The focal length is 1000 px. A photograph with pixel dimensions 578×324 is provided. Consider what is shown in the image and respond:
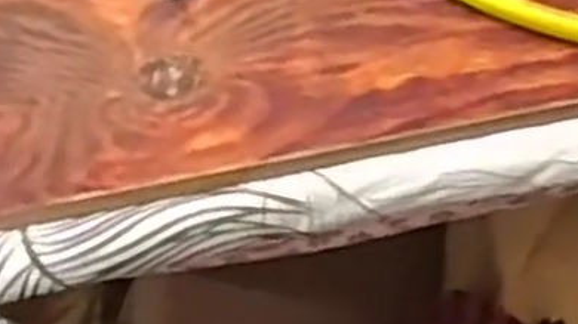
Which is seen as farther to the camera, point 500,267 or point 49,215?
point 500,267

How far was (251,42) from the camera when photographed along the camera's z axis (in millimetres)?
496

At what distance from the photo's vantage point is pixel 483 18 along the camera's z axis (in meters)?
0.476

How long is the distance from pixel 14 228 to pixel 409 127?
18.0 centimetres

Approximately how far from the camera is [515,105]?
1.473 feet

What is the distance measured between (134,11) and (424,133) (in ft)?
0.537

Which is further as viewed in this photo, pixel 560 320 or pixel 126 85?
pixel 560 320

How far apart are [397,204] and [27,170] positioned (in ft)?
0.552

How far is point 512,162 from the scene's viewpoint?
1.499 feet

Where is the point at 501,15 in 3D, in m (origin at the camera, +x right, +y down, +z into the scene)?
(0.103, -0.071, 0.472)

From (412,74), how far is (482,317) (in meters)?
0.285

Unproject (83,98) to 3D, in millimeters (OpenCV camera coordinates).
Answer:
(-96, -31, 486)

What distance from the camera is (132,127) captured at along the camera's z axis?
0.475 m

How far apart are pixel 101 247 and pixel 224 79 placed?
0.095m

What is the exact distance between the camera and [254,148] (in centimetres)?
45.9

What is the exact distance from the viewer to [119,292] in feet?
2.761

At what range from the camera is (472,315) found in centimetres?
69.7

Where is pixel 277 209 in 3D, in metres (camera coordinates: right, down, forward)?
(-0.005, 0.022, 0.465)

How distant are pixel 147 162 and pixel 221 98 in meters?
0.045

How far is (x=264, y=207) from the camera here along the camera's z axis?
1.522ft

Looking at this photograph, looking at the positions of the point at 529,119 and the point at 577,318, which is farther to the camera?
the point at 577,318
